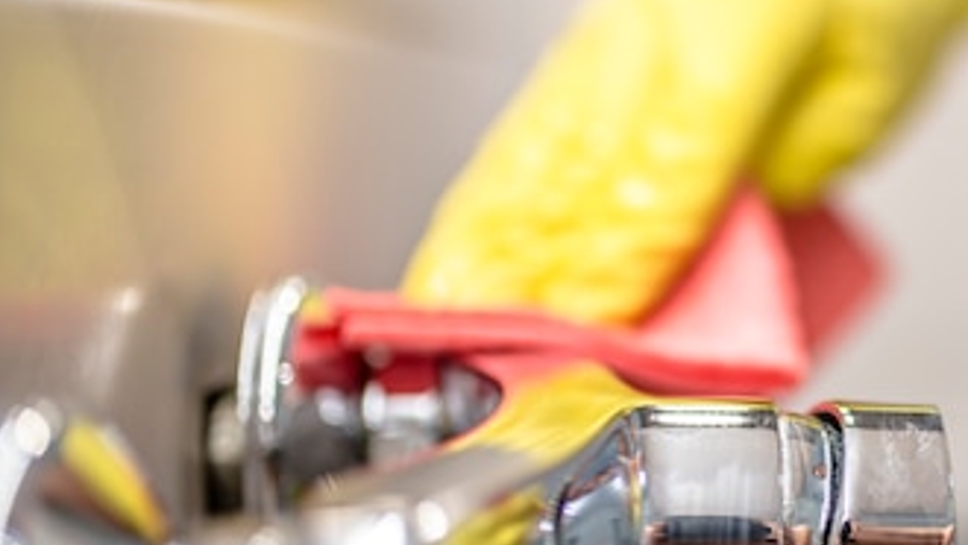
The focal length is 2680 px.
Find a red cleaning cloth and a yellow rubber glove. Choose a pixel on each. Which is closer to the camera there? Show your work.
Red cleaning cloth: at (664, 353), depth ≈ 53.9 cm
Yellow rubber glove: at (775, 33), depth ≈ 67.1 cm
Depths: 53.9 < 67.1
Closer: red cleaning cloth
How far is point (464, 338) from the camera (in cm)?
51.4
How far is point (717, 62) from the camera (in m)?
0.651
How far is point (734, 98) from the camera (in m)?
0.646
